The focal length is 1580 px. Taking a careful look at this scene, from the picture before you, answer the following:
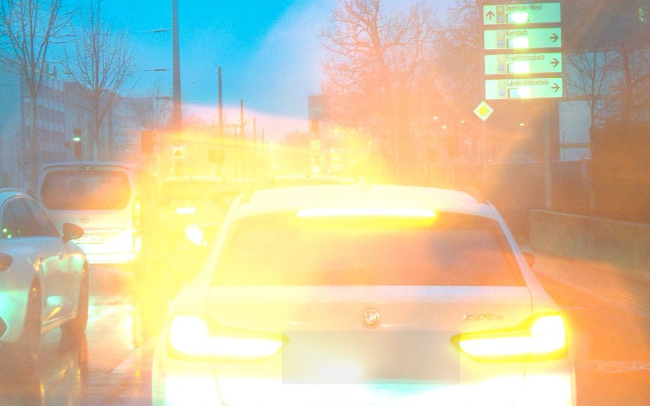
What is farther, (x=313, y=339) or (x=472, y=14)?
(x=472, y=14)

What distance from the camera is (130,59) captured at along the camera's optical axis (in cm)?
4443

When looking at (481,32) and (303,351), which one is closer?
(303,351)

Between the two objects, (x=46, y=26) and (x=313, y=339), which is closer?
(x=313, y=339)

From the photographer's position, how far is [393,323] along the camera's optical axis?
6123 mm

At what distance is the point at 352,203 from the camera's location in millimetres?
6332

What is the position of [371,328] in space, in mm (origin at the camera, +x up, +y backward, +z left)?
(-486, -6121, -179)

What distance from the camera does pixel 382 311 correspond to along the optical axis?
611 centimetres

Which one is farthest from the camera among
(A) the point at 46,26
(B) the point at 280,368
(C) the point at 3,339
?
(A) the point at 46,26

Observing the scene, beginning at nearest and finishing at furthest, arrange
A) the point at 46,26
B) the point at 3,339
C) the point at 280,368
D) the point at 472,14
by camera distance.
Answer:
the point at 280,368 → the point at 3,339 → the point at 46,26 → the point at 472,14

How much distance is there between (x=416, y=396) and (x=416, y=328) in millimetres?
260

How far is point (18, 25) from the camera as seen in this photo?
3494 centimetres

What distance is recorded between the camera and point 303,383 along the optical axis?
6.15 meters

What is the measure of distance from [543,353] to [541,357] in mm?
23

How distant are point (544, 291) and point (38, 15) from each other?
29242mm

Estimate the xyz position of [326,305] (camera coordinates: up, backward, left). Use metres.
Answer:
(-0.40, -6.14, 0.00)

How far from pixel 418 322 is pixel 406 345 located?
0.33 feet

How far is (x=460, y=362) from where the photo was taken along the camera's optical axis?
242 inches

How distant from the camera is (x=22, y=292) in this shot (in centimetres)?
1224

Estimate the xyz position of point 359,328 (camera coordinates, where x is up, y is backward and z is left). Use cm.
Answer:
(-49, -611, -14)

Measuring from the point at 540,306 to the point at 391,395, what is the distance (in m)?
0.68

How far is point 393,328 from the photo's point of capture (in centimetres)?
613

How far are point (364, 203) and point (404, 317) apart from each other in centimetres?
52
